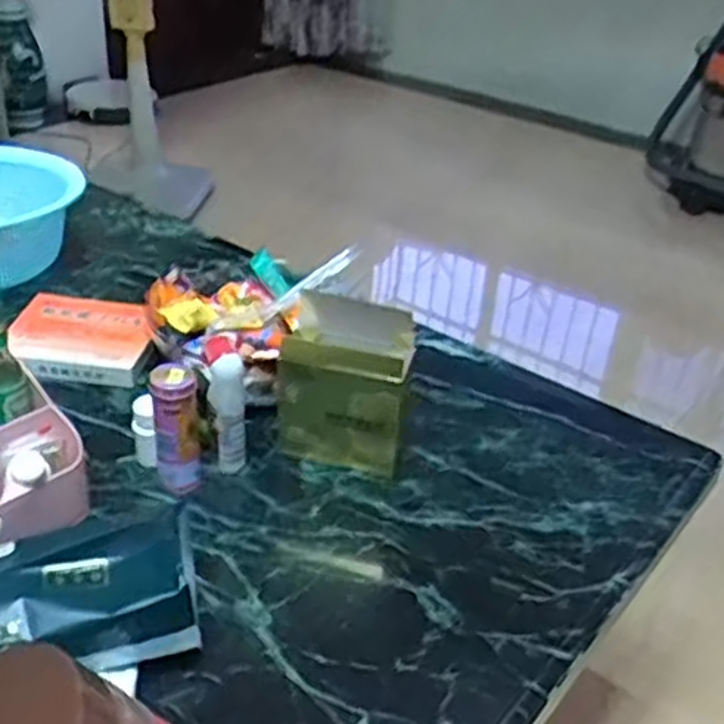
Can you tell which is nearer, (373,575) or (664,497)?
(373,575)

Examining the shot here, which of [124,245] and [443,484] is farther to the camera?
[124,245]

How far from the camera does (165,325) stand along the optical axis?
93.6 centimetres

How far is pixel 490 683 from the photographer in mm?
646

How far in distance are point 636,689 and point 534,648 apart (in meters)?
0.648

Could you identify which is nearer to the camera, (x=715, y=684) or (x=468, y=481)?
(x=468, y=481)

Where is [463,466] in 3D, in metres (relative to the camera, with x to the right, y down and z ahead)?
(0.098, 0.101, 0.854)

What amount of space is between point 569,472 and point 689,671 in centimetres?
58.4

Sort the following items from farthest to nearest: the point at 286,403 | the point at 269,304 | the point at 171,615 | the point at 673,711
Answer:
the point at 673,711, the point at 269,304, the point at 286,403, the point at 171,615

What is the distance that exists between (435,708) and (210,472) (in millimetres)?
311

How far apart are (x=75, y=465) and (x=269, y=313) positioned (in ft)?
1.005

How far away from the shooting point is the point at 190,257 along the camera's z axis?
1.217 m

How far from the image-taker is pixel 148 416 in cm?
79.6

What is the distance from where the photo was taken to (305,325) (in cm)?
83.8

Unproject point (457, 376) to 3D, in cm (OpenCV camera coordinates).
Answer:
(10.8, 1.7, 99.5)

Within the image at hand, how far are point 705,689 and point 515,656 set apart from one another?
27.94 inches

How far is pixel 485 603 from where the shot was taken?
0.714 metres

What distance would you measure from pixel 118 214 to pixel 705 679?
1078mm

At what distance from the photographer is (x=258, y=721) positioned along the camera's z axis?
61.0cm

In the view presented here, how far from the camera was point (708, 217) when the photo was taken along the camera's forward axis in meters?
2.621

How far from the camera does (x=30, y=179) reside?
113.8 cm

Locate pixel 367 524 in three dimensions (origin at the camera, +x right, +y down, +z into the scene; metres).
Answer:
(0.005, 0.144, 0.784)

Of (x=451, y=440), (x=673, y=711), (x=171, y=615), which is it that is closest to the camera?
(x=171, y=615)
